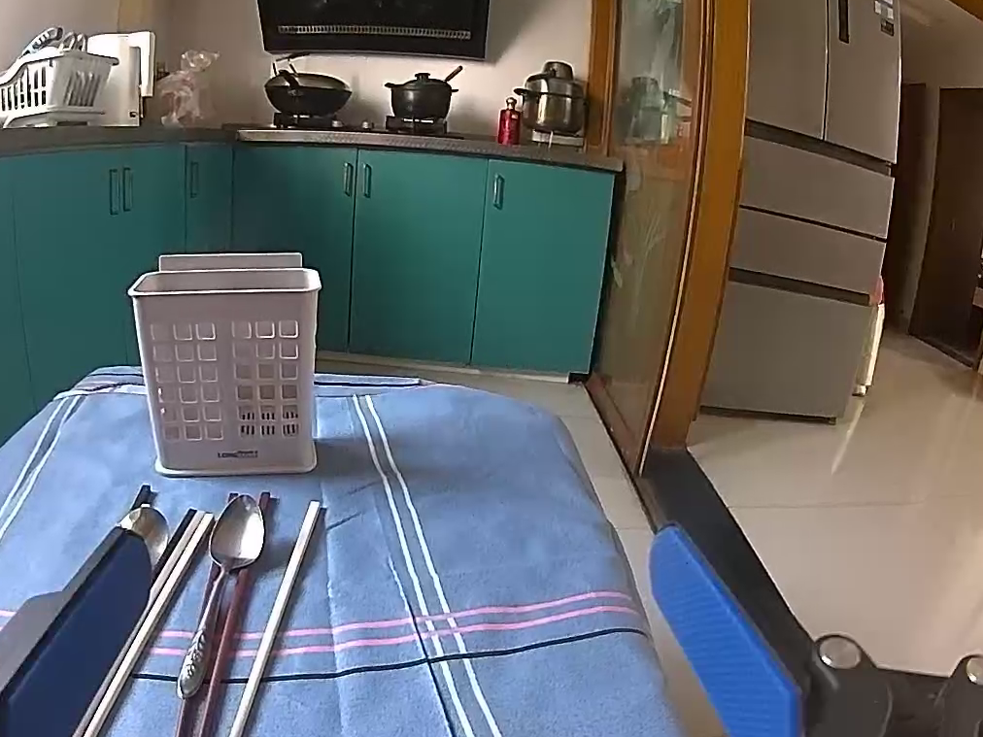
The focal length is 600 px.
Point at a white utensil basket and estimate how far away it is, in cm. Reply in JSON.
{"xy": [225, 340], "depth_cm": 43.7}
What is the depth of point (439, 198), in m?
1.893
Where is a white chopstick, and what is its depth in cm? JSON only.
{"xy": [312, 516], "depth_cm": 42.9}
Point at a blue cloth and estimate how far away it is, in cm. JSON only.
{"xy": [462, 721], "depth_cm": 26.7}
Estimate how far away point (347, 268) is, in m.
2.001
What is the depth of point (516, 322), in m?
2.021
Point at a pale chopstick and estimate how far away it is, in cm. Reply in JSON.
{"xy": [187, 551], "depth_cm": 37.7}
